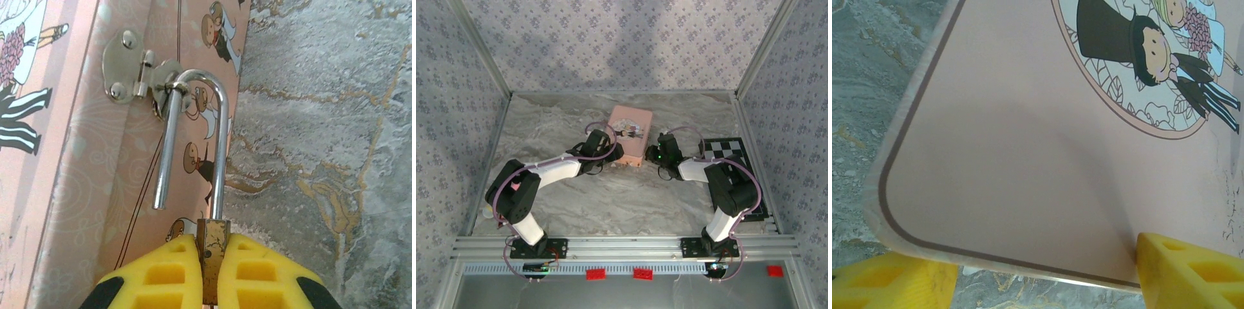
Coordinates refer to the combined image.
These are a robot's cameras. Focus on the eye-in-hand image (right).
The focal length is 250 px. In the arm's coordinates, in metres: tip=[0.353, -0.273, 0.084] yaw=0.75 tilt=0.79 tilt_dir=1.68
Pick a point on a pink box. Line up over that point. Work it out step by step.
Pink box: pixel (993, 161)
Going straight down, the gripper lands at: (1044, 250)
Gap right in the picture ~ -0.026 m
Gap up in the picture ~ 0.029 m
Picture right, in the arm's axes = (cos(yaw), sin(yaw)) = (cos(0.75), sin(0.75)) = (0.732, 0.682)
Picture up, in the arm's axes = (-sin(yaw), cos(yaw)) = (-0.682, 0.732)
Move = gap right * picture right + gap up * picture up = -0.026 * (0.732, 0.682) + 0.029 * (-0.682, 0.732) = (-0.039, 0.003) m
New position = tip + move = (0.353, -0.273) + (-0.039, 0.003) = (0.314, -0.270) m
Distance to move = sqrt((-0.039)**2 + 0.003**2) = 0.039 m
Lined up already (within 0.02 m)? 0.039 >= 0.02, so no
